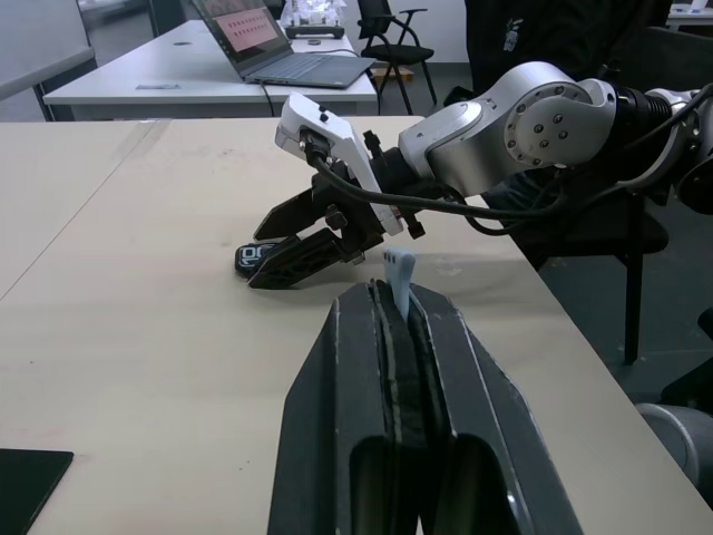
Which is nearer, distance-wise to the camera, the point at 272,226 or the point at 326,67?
the point at 272,226

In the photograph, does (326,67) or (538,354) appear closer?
(538,354)

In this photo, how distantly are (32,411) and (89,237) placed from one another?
0.19 m

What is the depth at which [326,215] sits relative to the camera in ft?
0.96

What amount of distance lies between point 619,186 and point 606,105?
0.07 metres

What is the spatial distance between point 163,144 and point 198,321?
0.37 meters

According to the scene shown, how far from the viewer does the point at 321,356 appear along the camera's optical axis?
70 millimetres

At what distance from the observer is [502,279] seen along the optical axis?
332 millimetres

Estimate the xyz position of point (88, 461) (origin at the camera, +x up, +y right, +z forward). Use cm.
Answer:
(-9.2, -12.6, 20.8)

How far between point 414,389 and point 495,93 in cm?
27.8

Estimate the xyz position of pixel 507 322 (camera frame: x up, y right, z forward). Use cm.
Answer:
(-3.5, 10.5, 29.3)

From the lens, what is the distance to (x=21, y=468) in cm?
20.3

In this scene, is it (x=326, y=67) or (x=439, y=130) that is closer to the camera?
(x=439, y=130)

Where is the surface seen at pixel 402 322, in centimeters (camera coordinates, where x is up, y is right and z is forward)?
(-0.9, 0.9, 7.5)

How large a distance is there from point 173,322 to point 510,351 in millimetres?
219

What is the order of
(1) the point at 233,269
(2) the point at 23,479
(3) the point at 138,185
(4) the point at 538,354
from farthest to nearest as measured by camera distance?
(3) the point at 138,185 > (1) the point at 233,269 > (4) the point at 538,354 > (2) the point at 23,479

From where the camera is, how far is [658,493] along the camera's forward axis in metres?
0.20

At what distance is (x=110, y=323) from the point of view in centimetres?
28.7

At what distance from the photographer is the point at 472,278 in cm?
33.2

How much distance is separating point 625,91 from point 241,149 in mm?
420

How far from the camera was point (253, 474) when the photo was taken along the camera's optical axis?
0.667 feet

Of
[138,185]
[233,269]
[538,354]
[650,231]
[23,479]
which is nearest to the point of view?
[23,479]

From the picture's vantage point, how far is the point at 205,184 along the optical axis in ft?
1.53
